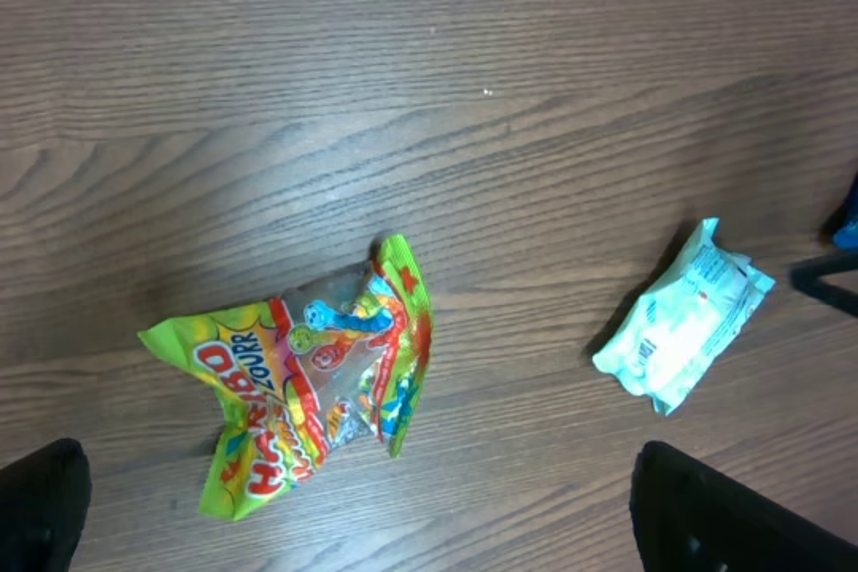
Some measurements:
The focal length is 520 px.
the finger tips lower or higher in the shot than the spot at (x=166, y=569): Higher.
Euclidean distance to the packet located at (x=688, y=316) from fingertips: 13.7 in.
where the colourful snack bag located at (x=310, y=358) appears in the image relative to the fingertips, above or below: Above.
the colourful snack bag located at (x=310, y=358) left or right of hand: Left.
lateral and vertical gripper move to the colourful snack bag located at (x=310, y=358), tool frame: Left by 0.9 in; down by 3.5 in.
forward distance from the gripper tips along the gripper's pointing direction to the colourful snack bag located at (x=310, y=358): 6.7 in.
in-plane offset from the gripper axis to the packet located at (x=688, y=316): Right by 9.1 in; down by 4.0 in.
